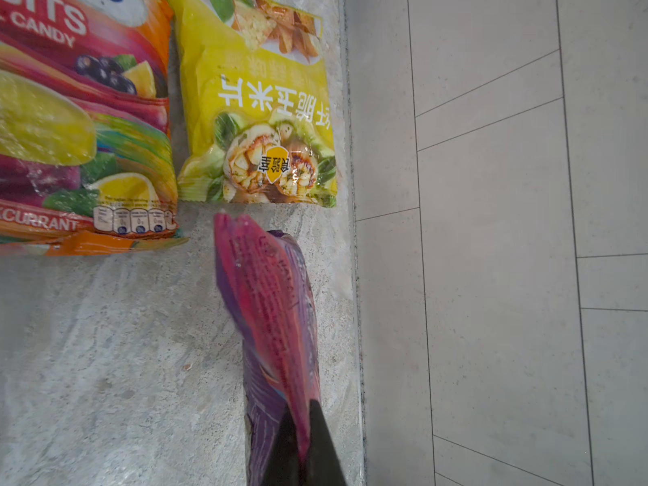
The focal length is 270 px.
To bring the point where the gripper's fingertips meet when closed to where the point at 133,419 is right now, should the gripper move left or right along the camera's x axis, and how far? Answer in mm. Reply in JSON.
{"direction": "left", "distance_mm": 101}

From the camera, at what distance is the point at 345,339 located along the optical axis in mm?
280

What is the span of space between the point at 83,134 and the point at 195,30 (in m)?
0.091

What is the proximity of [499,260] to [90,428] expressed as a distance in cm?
33.3

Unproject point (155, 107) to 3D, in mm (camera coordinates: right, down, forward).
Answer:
(-93, -70, 147)

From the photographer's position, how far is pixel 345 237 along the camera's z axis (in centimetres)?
29.7

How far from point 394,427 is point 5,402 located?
0.360 m

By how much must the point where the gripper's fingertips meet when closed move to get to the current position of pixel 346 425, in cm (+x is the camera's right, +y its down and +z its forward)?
(3.1, 12.0, 18.2)

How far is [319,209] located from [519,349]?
0.723 ft

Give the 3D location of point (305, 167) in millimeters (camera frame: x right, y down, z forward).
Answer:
(-16, -56, 222)

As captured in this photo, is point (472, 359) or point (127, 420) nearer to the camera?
point (127, 420)

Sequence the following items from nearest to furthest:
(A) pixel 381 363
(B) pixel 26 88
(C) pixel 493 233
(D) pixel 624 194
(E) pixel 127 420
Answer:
(B) pixel 26 88 < (E) pixel 127 420 < (D) pixel 624 194 < (C) pixel 493 233 < (A) pixel 381 363

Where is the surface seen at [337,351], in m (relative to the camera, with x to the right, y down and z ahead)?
(0.012, 0.102, 0.268)

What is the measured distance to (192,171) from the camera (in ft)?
0.528

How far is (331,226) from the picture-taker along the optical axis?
0.282 meters

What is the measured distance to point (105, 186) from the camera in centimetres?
12.5

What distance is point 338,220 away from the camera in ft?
0.954

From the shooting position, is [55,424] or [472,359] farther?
[472,359]

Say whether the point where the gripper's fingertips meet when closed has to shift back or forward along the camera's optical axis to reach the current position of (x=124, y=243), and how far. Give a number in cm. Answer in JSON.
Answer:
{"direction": "forward", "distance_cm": 4.4}

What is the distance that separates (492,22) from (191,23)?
0.278 m

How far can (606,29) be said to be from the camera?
0.774 feet

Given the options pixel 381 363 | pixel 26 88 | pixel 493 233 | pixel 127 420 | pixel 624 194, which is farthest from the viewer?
pixel 381 363

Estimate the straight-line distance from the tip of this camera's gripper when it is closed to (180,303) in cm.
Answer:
11.7

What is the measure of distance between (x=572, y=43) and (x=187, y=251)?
335 millimetres

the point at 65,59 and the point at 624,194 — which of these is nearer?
the point at 65,59

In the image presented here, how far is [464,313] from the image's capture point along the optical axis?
29.3cm

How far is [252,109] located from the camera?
0.572 ft
